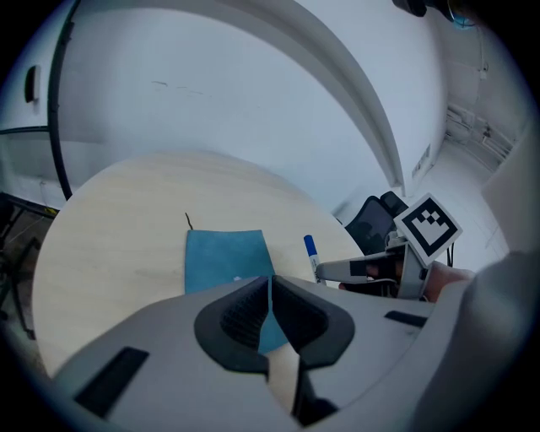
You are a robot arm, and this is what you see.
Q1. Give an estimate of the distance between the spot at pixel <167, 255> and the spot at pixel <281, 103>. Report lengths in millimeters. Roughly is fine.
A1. Somewhere around 766 mm.

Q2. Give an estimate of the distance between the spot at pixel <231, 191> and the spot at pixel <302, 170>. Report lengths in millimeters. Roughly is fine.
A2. Somewhere around 642 mm.

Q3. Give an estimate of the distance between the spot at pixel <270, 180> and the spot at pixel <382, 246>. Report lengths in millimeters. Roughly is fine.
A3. Somewhere around 1257 mm.

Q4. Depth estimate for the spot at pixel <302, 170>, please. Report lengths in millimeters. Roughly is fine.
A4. 868 mm, roughly.

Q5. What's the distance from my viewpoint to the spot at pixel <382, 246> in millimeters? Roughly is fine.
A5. Around 988 mm.

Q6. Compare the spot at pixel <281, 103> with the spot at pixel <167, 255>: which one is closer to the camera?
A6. The spot at pixel <167, 255> is in front.

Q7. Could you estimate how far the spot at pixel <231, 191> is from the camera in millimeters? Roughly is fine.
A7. It's about 391 mm away.

